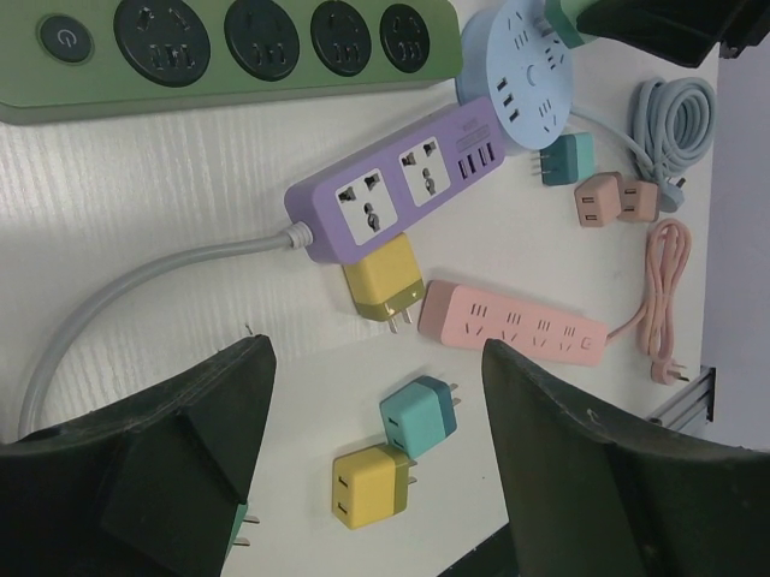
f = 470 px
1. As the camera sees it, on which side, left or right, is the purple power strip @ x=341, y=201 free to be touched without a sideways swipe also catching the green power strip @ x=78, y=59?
right
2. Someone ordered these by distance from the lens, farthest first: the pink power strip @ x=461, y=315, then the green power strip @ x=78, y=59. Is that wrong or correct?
correct
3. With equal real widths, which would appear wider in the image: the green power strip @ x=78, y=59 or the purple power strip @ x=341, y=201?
the green power strip
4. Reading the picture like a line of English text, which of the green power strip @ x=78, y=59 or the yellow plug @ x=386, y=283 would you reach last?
the yellow plug
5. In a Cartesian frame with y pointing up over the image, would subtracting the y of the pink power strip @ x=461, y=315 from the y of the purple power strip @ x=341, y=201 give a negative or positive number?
positive
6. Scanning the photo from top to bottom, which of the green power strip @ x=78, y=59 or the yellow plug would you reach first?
the green power strip
